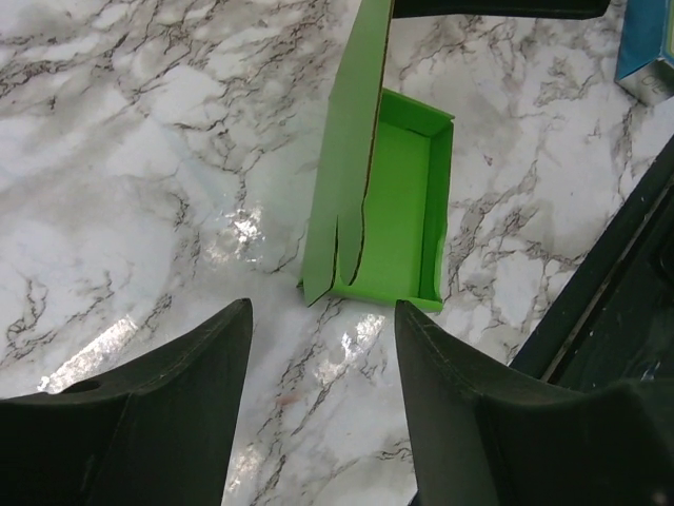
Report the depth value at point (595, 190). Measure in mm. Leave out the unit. 340
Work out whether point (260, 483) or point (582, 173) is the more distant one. point (582, 173)
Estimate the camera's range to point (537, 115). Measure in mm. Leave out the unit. 335
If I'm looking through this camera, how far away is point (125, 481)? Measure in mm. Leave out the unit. 63
